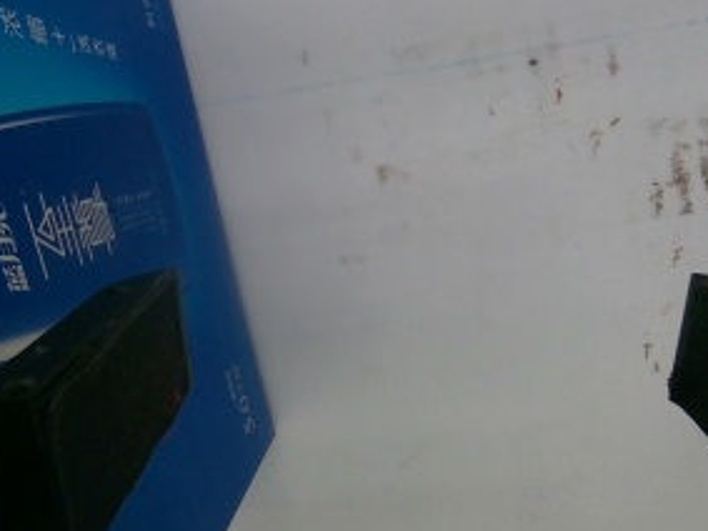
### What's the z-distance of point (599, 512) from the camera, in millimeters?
267 millimeters

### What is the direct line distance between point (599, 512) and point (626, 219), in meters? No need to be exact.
0.15 meters

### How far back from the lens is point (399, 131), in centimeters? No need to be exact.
23 centimeters

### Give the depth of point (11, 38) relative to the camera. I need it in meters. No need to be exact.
0.13 meters

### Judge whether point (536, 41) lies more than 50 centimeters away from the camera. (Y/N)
N

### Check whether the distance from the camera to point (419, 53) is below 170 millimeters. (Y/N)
N

